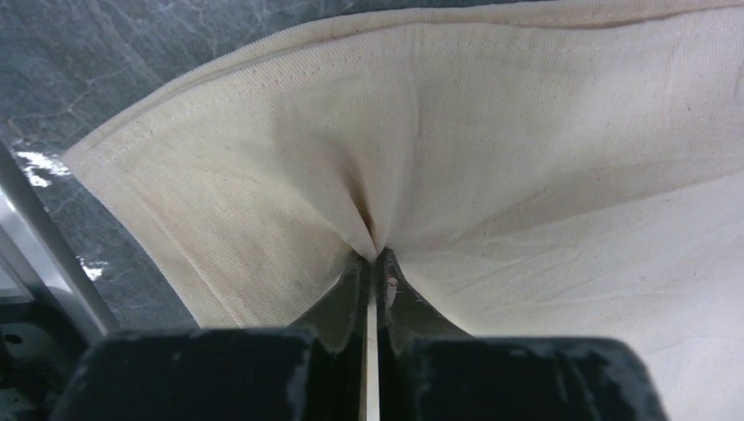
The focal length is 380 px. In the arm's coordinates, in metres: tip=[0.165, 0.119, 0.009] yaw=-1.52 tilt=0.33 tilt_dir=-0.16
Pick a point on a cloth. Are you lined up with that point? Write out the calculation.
Cloth: pixel (499, 139)
Where the gripper would land: (373, 259)
Gap right in the image ≈ 0.042 m
Gap up in the image ≈ 0.048 m
Image right, in the arm's axes = (cos(yaw), sin(yaw)) = (cos(-1.52), sin(-1.52)) = (0.051, -0.999)
Image up, in the arm's axes = (-sin(yaw), cos(yaw)) = (0.999, 0.051)
Move = gap right × image right + gap up × image up = 0.042 × (0.051, -0.999) + 0.048 × (0.999, 0.051) = (0.050, -0.040) m
New position = tip + move = (0.165, 0.119) + (0.050, -0.040) = (0.215, 0.079) m
Distance to move = √(0.050² + (-0.040)²) = 0.064 m
Lined up (within 0.02 m)? 0.064 ≥ 0.02, so no
